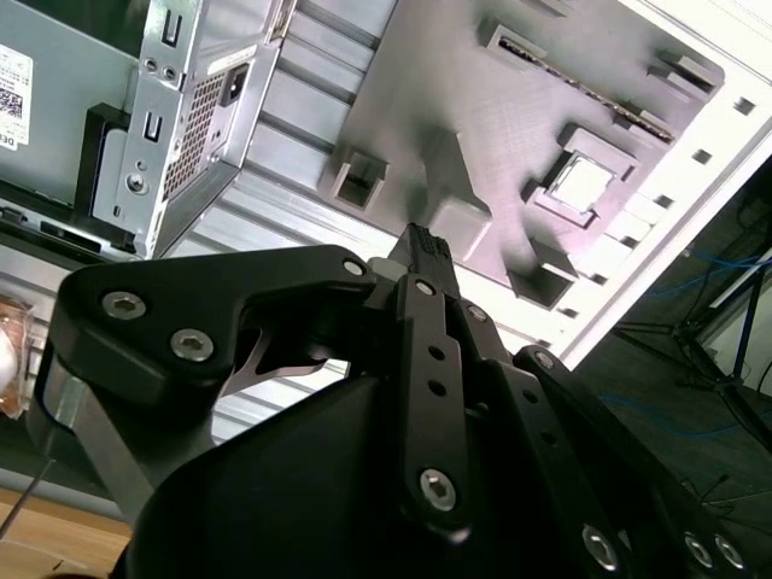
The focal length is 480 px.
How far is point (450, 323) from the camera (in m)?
0.125
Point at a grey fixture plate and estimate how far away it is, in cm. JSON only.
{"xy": [436, 77], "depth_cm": 32.5}
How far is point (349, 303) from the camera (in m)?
0.115
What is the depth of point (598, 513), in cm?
7.1
